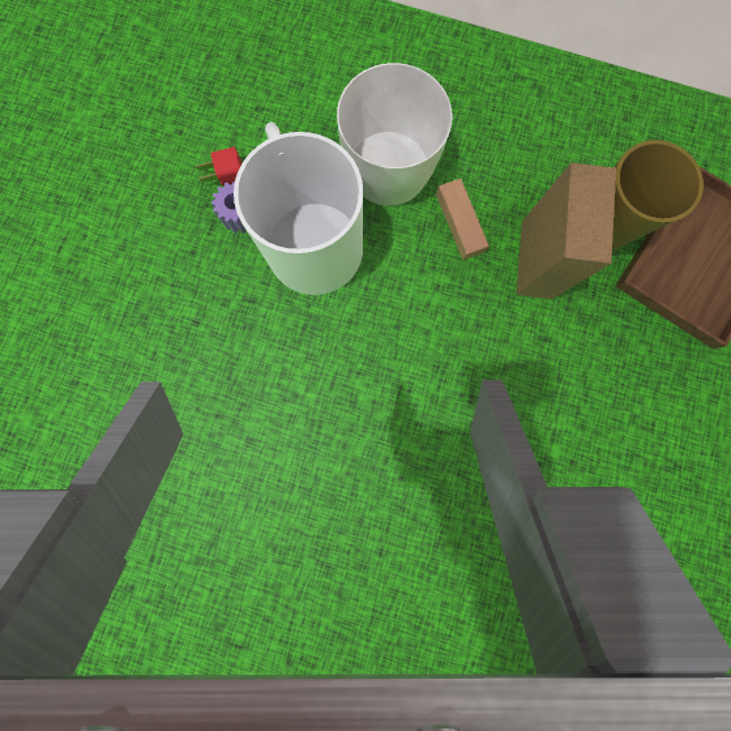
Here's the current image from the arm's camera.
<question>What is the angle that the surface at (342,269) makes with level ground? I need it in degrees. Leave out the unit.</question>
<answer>90</answer>
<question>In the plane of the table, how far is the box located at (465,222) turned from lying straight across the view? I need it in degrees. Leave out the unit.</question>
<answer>70</answer>
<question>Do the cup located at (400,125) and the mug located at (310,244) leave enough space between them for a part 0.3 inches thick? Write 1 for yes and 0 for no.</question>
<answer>1</answer>
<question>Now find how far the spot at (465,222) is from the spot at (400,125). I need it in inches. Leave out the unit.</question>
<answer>4.6</answer>
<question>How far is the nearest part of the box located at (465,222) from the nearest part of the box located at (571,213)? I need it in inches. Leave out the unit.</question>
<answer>1.3</answer>
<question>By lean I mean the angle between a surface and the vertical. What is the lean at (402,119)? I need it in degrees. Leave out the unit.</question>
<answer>10</answer>
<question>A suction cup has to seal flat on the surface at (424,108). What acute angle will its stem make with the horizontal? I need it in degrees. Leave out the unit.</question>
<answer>5</answer>
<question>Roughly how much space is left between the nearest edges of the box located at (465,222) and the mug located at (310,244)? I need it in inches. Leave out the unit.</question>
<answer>3.2</answer>
